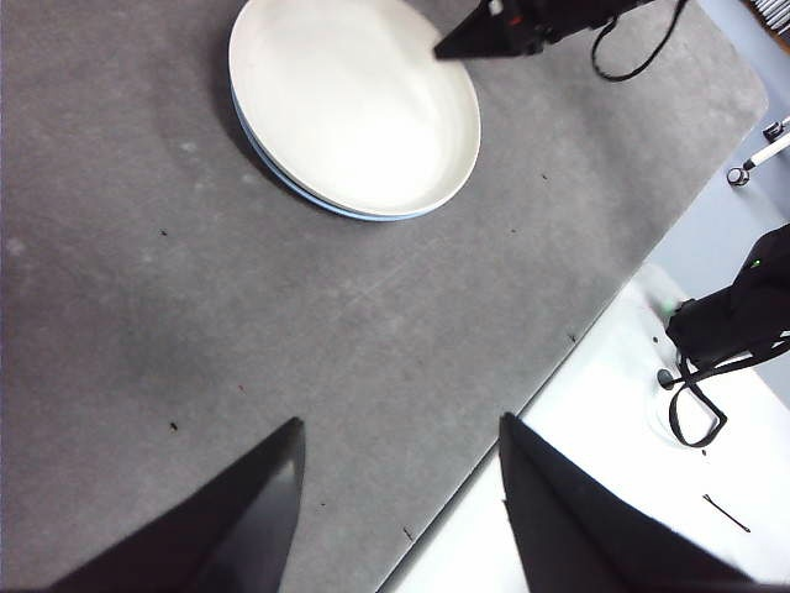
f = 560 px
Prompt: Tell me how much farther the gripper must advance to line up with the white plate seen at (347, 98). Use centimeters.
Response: 38.6 cm.

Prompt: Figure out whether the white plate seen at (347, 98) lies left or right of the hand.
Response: Left.

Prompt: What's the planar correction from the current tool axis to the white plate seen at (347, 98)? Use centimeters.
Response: Left by 4.8 cm, up by 6.3 cm.

